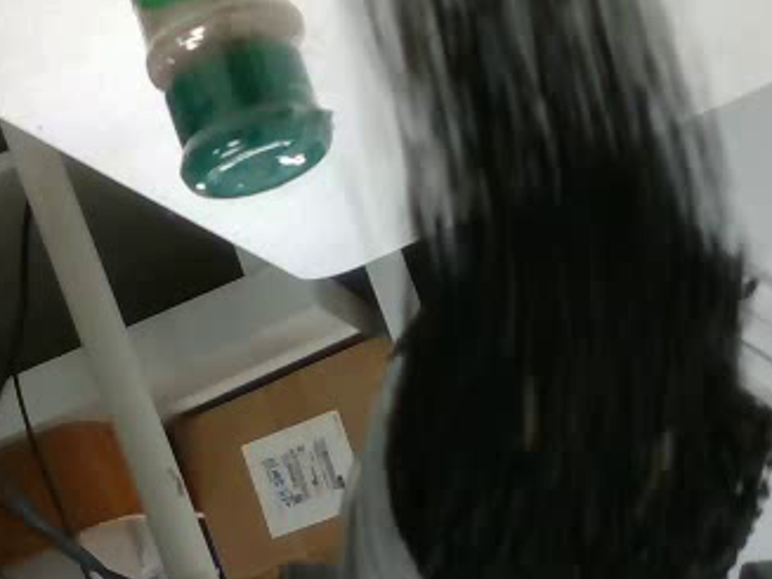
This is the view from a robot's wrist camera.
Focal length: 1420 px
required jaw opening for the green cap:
3.2 cm.
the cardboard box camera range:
133.0 cm.
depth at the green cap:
31.8 cm.
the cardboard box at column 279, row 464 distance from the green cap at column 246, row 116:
101.6 cm.
